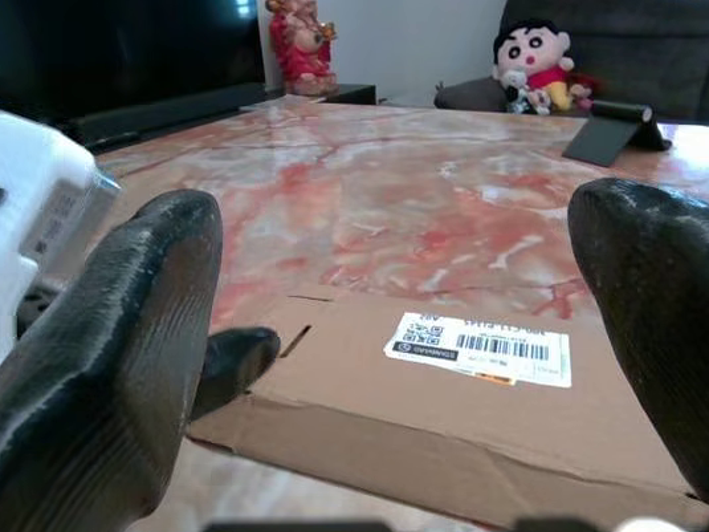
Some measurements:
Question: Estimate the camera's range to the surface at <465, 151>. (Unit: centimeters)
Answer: 67.9

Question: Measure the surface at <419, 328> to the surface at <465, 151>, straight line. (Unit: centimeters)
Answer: 40.5

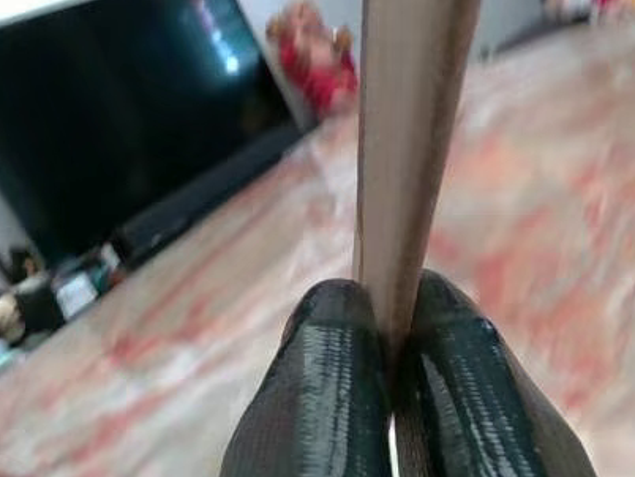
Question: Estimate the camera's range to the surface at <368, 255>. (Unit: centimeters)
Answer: 8.5

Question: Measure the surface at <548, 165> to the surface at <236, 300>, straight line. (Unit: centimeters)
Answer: 26.1

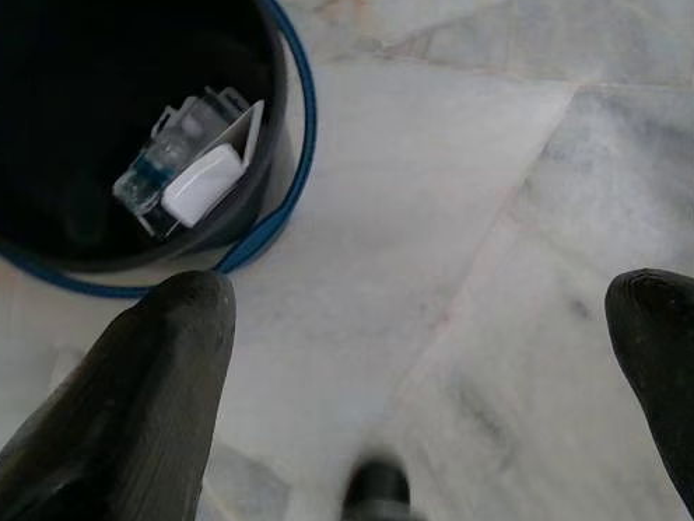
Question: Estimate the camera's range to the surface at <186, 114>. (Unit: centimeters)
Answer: 60.6

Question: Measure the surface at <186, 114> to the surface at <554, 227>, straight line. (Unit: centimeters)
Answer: 43.5

